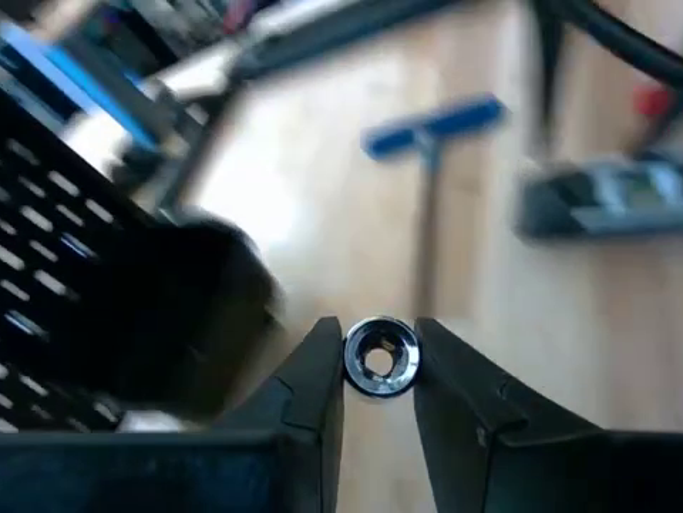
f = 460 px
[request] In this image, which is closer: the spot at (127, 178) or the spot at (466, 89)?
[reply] Looks like the spot at (466, 89).
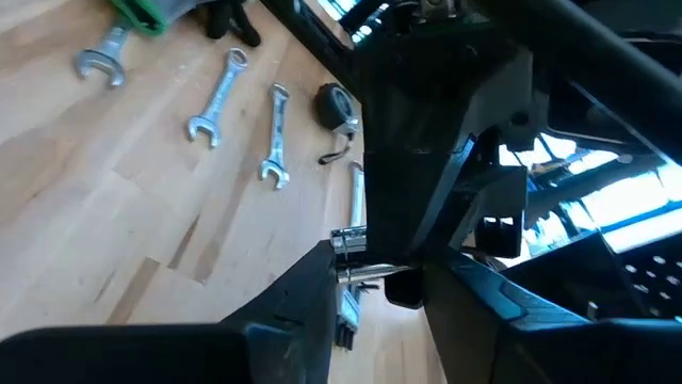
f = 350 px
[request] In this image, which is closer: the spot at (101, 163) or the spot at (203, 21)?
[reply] Looks like the spot at (101, 163).
